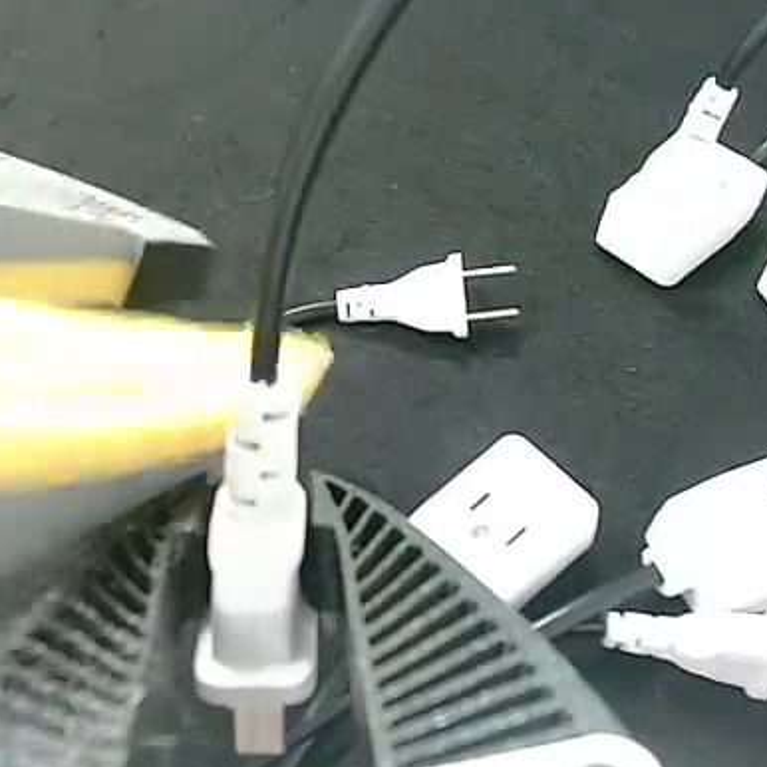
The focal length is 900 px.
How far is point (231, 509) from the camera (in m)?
0.111
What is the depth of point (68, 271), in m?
0.144
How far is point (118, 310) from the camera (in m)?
0.152
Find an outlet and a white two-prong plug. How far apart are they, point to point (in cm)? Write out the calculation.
Outlet: pixel (513, 519), depth ≈ 20.7 cm
White two-prong plug: pixel (698, 191), depth ≈ 25.5 cm
Offset across the image ≈ 10.5 cm
Depth offset = 25.5 - 20.7 = 4.8 cm
Distance = sqrt(offset across the image^2 + depth offset^2) = sqrt(10.5^2 + 4.8^2) = 11.5 cm
